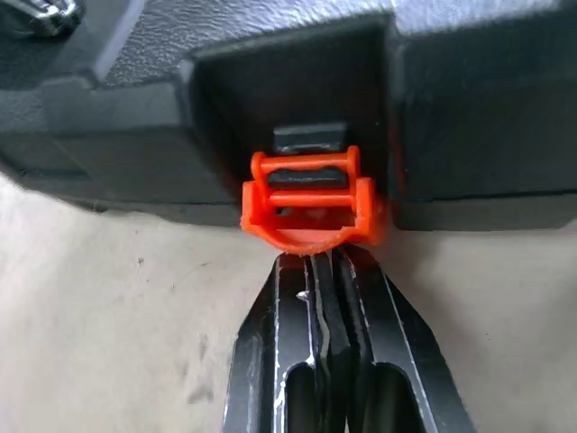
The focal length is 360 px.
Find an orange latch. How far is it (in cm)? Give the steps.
Position in the image: (303, 221)
Edge pixels: (308, 155), (315, 253)
Size in pixels = sqrt((315 - 308)**2 + (253 - 155)**2) = 98 px
Physical size ~ 2.0 cm
Depth = focal length * physical size / size in pixels = 360 * 2.0 / 98 = 7.3 cm
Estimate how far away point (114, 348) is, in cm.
12.6
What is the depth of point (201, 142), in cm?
7.2
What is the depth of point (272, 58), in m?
0.06
